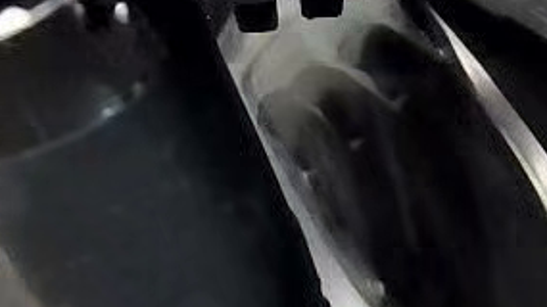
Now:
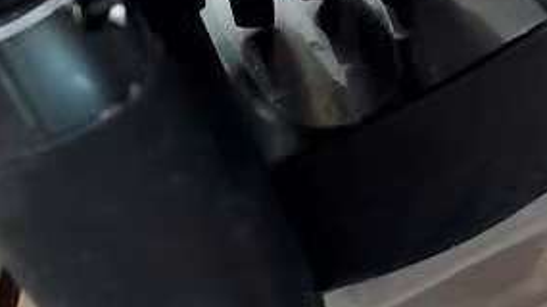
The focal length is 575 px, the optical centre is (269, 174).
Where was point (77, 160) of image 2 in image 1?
on the gripper
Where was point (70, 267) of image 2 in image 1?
on the gripper
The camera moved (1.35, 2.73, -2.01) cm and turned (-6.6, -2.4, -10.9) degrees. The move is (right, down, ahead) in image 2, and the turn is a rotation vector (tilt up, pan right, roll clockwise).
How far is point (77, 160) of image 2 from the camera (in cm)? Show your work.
Same point in image 1: it moves with the camera, so can't triangulate
Estimated depth ≈ 6.0 cm
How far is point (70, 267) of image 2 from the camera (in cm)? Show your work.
Same point in image 1: it moves with the camera, so can't triangulate
Estimated depth ≈ 6.4 cm
